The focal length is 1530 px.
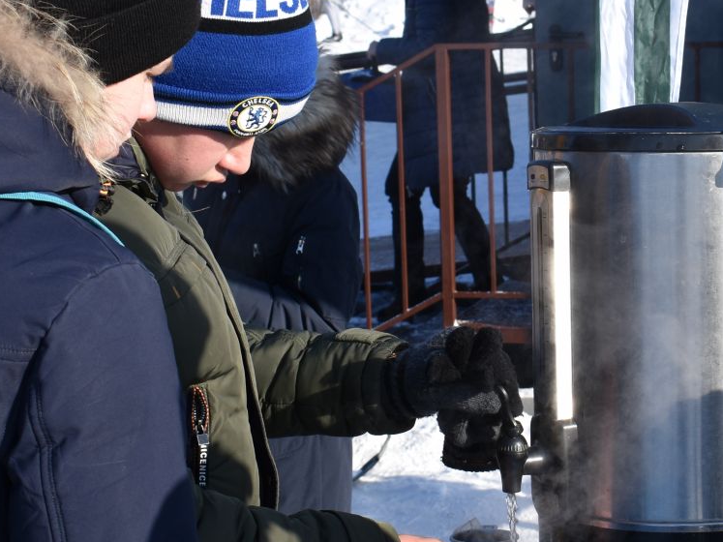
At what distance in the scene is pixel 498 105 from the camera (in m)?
8.89

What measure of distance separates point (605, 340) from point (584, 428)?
11cm

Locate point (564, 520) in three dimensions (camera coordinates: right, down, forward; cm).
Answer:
(24, 29, 179)

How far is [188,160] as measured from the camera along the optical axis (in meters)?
1.93

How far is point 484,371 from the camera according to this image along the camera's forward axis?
5.64ft

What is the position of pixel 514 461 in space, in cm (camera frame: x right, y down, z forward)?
(17, 21, 169)

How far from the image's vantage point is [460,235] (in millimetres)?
8265

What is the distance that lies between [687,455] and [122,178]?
0.72 m

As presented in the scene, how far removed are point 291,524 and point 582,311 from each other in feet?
1.41

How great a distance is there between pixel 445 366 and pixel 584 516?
0.25 metres

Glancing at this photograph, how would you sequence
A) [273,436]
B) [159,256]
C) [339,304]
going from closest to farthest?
[159,256]
[273,436]
[339,304]

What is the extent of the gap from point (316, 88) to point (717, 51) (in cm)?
506

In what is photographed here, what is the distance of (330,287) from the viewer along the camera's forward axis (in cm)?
323

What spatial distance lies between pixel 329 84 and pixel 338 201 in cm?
26

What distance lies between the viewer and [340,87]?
338 centimetres

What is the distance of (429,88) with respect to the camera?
27.4ft

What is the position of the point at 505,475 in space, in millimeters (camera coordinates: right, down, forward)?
(165, 234, 1744)

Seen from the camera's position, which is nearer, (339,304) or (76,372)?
(76,372)

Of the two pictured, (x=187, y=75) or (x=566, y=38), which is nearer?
(x=187, y=75)

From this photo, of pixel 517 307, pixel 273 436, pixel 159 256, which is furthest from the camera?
pixel 517 307

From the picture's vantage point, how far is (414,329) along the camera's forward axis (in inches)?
307

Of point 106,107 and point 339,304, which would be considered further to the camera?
point 339,304

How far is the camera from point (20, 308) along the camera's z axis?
48.2 inches
